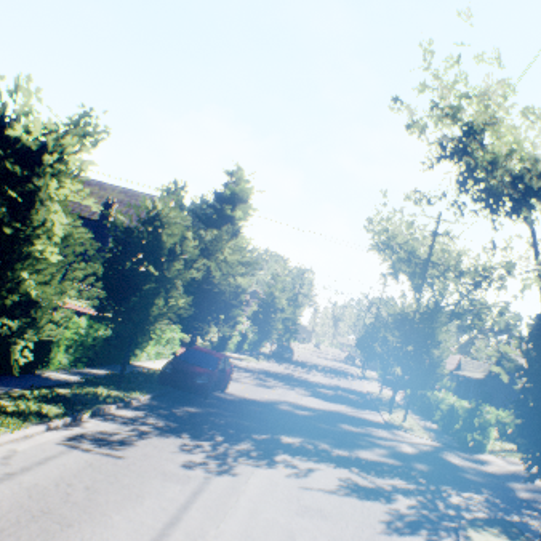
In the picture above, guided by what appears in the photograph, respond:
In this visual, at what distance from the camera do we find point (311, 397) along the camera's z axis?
2745cm

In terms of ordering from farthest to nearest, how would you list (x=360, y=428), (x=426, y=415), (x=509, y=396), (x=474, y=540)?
(x=509, y=396) > (x=426, y=415) > (x=360, y=428) > (x=474, y=540)

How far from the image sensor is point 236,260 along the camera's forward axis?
973 inches

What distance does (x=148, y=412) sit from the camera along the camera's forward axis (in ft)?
50.3

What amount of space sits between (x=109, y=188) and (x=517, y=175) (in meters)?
40.2

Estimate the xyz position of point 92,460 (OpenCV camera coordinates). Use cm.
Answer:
(-331, 367, 1015)

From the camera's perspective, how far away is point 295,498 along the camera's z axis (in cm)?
1018

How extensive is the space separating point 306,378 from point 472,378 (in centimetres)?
1579

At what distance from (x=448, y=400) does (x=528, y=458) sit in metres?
18.3

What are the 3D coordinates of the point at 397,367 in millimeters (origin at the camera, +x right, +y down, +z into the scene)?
(6748, 5166, 25845)

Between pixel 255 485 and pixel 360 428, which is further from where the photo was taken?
pixel 360 428

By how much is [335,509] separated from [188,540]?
369 cm

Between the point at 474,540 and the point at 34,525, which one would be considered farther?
the point at 474,540

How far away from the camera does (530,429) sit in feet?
27.7

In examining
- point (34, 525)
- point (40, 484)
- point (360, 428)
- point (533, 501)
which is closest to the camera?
point (34, 525)

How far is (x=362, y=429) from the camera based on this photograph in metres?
20.6

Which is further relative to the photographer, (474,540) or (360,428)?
(360,428)

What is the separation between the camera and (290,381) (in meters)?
33.4

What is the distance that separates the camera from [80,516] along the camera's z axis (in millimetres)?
7602

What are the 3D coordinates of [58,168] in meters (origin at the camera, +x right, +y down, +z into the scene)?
(-3.48, -1.64, 9.62)

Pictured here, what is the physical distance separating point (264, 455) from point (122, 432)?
3.48 meters

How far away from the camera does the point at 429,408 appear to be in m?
31.0

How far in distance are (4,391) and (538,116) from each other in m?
23.8
